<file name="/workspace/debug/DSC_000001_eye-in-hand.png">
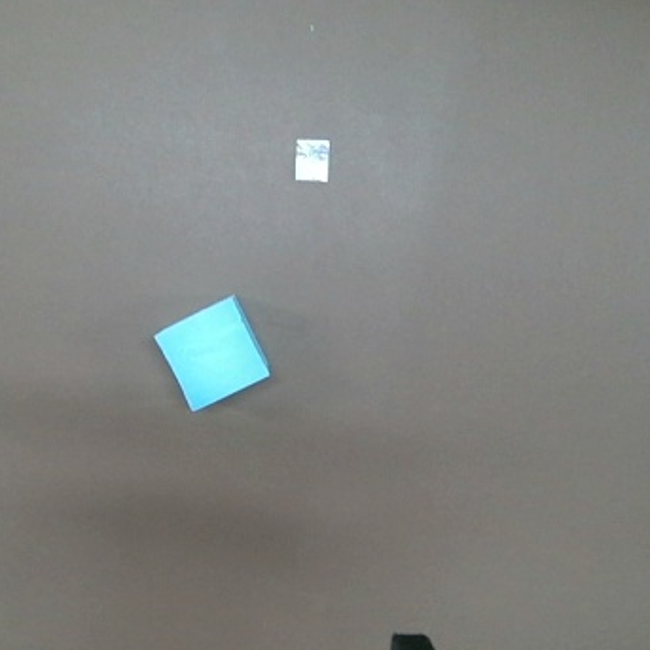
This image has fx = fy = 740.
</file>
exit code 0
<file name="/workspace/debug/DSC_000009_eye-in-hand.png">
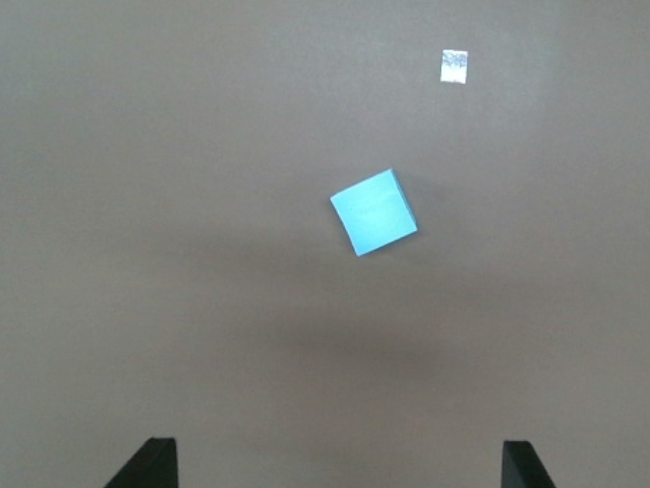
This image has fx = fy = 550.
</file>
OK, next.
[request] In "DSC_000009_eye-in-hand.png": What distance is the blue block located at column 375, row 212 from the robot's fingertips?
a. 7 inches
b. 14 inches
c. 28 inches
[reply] b.
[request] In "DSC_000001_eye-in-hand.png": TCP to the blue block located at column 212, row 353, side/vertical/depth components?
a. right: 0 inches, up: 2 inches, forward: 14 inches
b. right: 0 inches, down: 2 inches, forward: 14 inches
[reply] a.
